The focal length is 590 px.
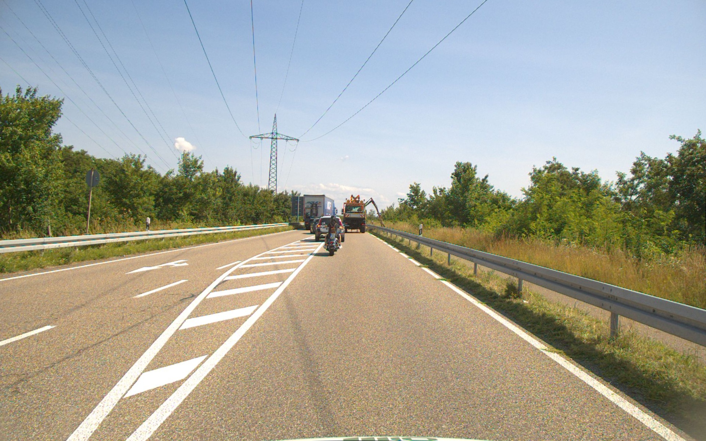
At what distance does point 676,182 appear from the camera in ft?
83.2

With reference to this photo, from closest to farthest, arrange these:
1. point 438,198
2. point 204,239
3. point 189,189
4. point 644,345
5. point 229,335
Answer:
point 644,345 < point 229,335 < point 204,239 < point 189,189 < point 438,198

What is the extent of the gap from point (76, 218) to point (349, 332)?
46529mm

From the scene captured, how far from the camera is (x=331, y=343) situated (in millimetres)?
7267

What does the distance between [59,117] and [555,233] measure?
21726mm

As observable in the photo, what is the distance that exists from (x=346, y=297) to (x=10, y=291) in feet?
21.5

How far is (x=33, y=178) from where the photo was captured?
22832 mm

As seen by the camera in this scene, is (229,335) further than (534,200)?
No

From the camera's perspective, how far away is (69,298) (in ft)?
34.5

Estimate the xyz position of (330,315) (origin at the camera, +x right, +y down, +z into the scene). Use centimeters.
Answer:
(-44, 147, 934)

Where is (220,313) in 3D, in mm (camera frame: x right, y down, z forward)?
(-2180, 1447, 9345)

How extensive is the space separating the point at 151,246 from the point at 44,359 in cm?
1822

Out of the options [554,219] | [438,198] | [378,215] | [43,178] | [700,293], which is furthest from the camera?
[438,198]

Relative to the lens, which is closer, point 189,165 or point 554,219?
point 554,219

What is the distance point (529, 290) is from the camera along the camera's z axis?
12740mm

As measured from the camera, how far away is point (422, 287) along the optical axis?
1297cm

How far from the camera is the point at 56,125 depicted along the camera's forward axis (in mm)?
27062

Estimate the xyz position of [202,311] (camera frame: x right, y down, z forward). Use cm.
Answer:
(-250, 144, 946)

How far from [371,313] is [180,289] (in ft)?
15.9

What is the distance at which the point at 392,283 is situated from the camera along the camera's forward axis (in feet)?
45.0

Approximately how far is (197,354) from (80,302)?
15.9 feet

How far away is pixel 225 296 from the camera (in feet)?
37.2

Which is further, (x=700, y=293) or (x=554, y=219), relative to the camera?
(x=554, y=219)
